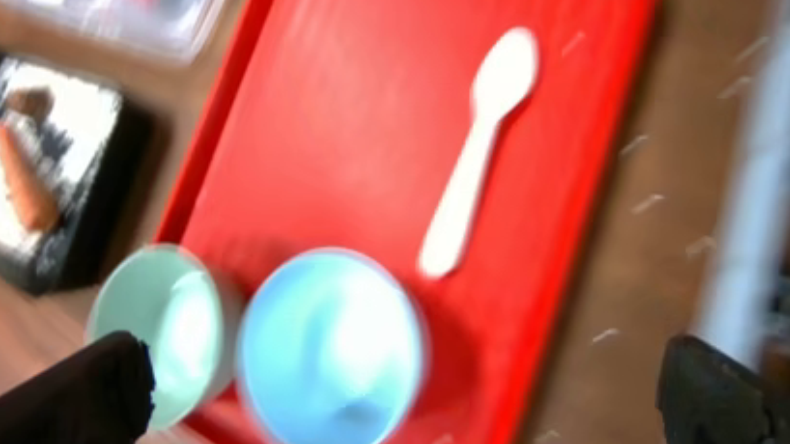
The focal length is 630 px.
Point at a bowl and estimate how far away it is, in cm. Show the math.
Pixel: (333, 350)
Opposite edges: (259, 425), (398, 286)
Apparent size = √((398 − 259)² + (425 − 286)²) = 197 px
True size ≈ 11.8 cm
Distance from the camera = focal length × true size / apparent size = 630 × 11.8 / 197 = 37.7 cm
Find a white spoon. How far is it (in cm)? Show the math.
Pixel: (505, 80)
Opposite edges: (423, 272), (525, 30)
Apparent size = √((525 − 423)² + (272 − 30)²) = 263 px
True size ≈ 16.6 cm
Distance from the camera = focal length × true size / apparent size = 630 × 16.6 / 263 = 39.8 cm
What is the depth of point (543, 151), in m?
0.385
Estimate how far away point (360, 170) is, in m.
0.437
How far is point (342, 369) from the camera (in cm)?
40.3
